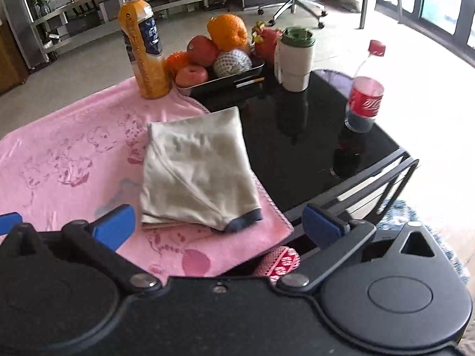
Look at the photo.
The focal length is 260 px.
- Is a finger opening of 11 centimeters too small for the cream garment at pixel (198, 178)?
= yes
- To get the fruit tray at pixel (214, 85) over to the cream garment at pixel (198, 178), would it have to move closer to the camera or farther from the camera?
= closer
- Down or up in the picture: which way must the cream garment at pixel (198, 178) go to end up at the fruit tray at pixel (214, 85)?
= up
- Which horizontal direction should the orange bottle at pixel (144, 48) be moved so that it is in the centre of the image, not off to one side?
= right
